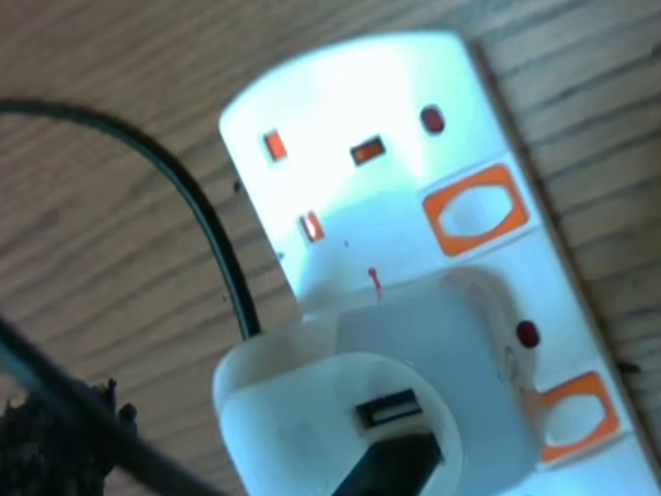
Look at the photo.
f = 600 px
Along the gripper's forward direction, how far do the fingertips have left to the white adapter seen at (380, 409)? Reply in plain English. Projected onto the approach axis, the distance from the fingertips to the white adapter seen at (380, 409) comes to 16 mm.
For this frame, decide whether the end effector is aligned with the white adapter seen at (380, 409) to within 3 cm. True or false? True.
